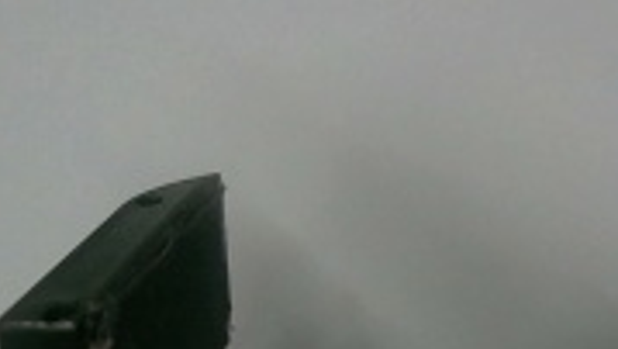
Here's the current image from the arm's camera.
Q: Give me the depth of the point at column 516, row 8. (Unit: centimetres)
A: around 16.0 centimetres
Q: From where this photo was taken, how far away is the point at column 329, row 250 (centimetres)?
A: around 13.0 centimetres
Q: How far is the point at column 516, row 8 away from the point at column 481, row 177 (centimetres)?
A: around 4.6 centimetres
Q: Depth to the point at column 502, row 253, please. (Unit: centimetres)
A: around 12.6 centimetres
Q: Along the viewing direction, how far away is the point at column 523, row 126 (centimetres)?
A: around 14.1 centimetres
